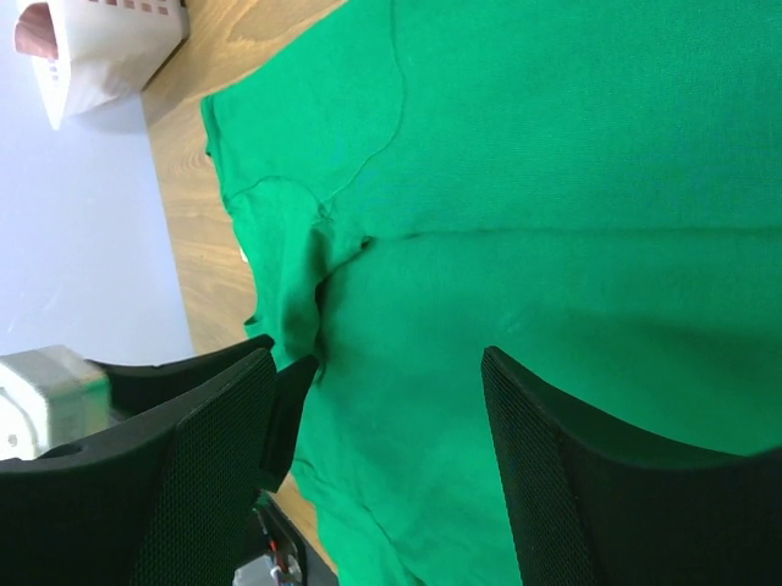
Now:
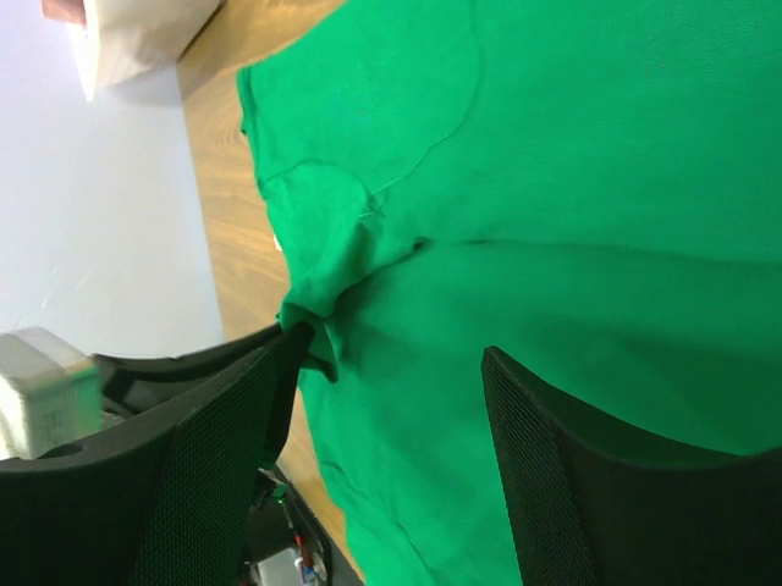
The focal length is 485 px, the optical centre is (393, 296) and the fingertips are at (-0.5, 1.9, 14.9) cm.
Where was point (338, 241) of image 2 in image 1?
[298, 248]
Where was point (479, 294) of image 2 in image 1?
[419, 281]
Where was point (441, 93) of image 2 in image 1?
[375, 114]
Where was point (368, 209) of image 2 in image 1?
[319, 216]
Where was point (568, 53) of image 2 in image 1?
[470, 79]
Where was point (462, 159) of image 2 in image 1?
[394, 166]
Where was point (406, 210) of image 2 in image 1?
[351, 214]
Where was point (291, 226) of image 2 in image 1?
[255, 238]
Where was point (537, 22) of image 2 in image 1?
[444, 56]
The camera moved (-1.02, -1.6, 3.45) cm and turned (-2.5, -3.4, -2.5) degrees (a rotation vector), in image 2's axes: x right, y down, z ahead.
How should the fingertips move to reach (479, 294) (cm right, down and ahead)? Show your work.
Same point in image 1: (419, 281)
Lens distortion: small
Corrected for the turn = (419, 281) rotated by (2.5, 3.4, 2.5) degrees = (449, 261)
Shift in y = 261 − 294 = -33 px
Pixels from centre = 261 − 296 = -35 px
Depth = (focal length × move down − pixels from centre × move ahead) / shift = (485 × (-1.6) − (-35) × 3.45) / (-33) = (-776 − (-120.75)) / (-33) = -655.25 / (-33) = 19.9 cm
Right of the camera = (x − centre x) × depth / focal length = (479 − 393) × 19.9 / 485 = 3.5 cm
Down from the camera = (y − centre y) × depth / focal length = (294 − 296) × 19.9 / 485 = -0.1 cm
From the fingertips = (right, down, depth) − fingertips = (3.5, -0.1, 19.9) − (-0.5, 1.9, 14.9) = (4.0, -2.0, 5.0) cm
Between the fingers? no
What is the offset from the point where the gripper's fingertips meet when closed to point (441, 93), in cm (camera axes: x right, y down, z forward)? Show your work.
Same point in image 1: (375, 114)
Lens distortion: small
Corrected for the turn = (375, 114) rotated by (2.5, 3.4, 2.5) degrees = (412, 89)
Shift in x = 412 − 441 = -29 px
Pixels from centre = 412 − 393 = 19 px
Depth = (focal length × move right − pixels from centre × move ahead) / shift = (485 × (-1.02) − 19 × 3.45) / (-29) = (-494.7 − 65.55) / (-29) = -560.25 / (-29) = 19.3 cm
Right of the camera = (x − centre x) × depth / focal length = (441 − 393) × 19.3 / 485 = 1.9 cm
Down from the camera = (y − centre y) × depth / focal length = (93 − 296) × 19.3 / 485 = -8.1 cm
From the fingertips = (right, down, depth) − fingertips = (1.9, -8.1, 19.3) − (-0.5, 1.9, 14.9) = (2.4, -10.0, 4.4) cm
Between the fingers? no
